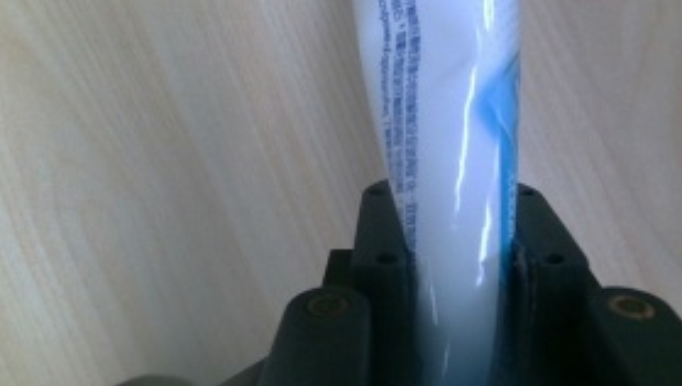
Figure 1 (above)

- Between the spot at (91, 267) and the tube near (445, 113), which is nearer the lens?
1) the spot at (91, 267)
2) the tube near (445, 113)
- 2
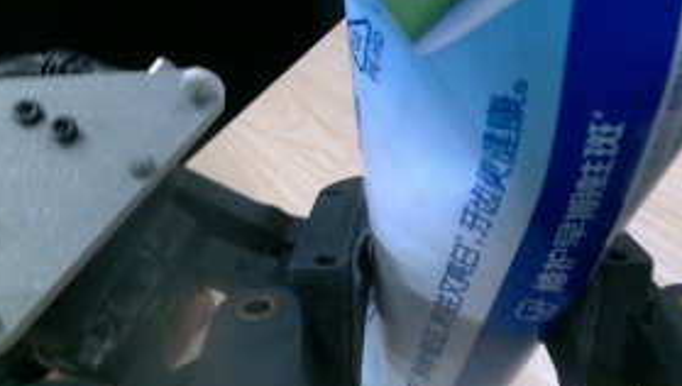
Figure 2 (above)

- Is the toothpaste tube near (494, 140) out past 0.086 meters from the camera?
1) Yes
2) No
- 2
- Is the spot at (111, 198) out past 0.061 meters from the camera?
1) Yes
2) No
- 1
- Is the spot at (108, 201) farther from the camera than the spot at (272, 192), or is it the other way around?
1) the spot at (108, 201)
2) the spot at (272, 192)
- 2
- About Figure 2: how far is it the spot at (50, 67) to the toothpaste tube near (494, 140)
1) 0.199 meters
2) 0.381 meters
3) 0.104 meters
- 3
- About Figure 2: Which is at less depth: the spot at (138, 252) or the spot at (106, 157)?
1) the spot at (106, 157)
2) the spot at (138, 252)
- 1
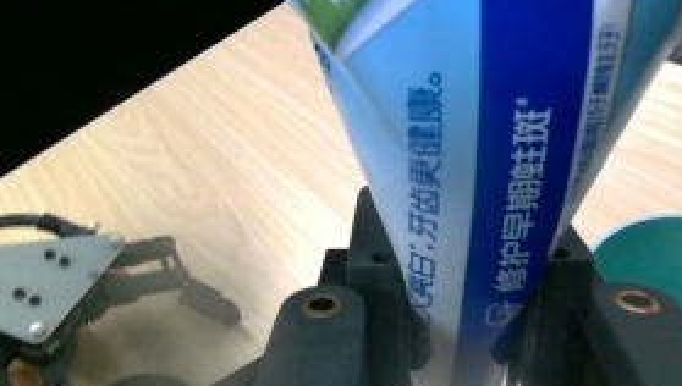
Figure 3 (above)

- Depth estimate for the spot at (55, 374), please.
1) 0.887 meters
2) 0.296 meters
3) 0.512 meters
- 2
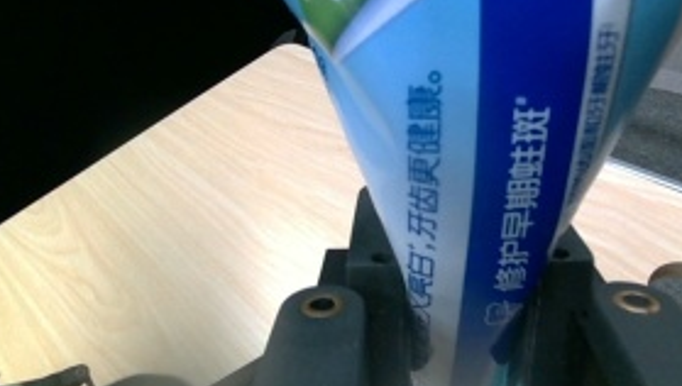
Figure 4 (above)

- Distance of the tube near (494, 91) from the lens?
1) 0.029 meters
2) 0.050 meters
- 2
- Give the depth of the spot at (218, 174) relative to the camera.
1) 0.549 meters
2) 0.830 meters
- 1
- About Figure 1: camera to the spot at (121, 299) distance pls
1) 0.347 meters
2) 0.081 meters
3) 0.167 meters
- 3
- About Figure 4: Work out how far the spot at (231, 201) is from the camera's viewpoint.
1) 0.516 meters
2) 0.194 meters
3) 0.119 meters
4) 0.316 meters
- 1
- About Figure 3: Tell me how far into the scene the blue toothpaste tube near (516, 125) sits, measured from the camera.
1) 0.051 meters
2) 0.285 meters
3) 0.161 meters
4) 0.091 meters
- 1
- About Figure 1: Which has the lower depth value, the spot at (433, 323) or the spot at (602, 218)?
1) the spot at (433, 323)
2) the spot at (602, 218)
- 1
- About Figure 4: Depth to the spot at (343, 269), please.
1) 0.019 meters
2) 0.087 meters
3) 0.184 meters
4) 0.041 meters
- 2
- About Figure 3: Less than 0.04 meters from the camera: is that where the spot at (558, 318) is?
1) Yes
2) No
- 2
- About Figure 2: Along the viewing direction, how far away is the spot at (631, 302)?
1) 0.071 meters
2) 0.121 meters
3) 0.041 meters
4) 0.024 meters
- 1
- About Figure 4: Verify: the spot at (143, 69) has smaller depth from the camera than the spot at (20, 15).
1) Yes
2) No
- 2
